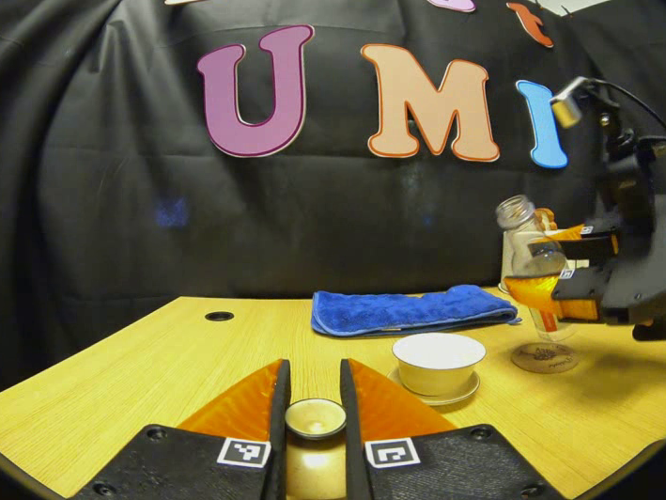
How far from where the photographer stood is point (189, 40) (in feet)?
1.67

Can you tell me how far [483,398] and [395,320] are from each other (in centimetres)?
19.9

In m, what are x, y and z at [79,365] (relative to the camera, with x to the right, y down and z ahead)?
(-0.296, 0.164, 0.235)

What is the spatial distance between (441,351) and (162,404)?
0.856ft

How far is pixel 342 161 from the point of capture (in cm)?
58.5

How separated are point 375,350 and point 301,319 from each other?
7.23 inches

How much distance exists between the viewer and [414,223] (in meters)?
0.63

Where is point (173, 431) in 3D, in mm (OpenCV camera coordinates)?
(-49, 68, 70)

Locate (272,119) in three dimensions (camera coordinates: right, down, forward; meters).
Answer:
(-0.114, -0.284, 0.520)

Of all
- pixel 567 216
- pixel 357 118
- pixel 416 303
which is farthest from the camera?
pixel 567 216

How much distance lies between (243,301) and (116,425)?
18.78 inches

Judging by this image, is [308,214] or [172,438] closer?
[172,438]

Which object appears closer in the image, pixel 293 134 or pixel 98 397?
pixel 98 397

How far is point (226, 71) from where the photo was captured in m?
0.52

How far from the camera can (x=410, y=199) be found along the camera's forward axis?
24.13 inches

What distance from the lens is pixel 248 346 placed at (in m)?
0.39

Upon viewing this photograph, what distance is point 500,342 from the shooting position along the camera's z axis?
0.36 m

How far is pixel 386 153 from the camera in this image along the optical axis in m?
0.58

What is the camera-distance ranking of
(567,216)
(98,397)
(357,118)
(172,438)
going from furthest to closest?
1. (567,216)
2. (357,118)
3. (98,397)
4. (172,438)

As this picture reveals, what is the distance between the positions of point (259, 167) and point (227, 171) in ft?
0.24

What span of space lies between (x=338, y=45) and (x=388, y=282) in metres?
0.62

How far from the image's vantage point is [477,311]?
421 millimetres

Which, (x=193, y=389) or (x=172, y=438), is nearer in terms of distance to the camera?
(x=172, y=438)
